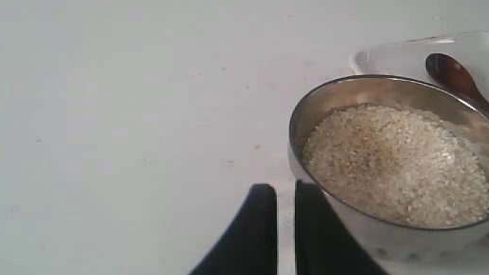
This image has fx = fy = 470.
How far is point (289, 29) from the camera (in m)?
0.582
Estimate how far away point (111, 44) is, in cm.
53.7
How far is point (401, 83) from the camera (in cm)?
40.8
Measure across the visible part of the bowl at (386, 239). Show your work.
True size ≈ 16.5 cm
Edge pixels: (330, 81), (480, 238)
Apparent size = √((480 − 330)² + (238 − 81)²) = 217 px
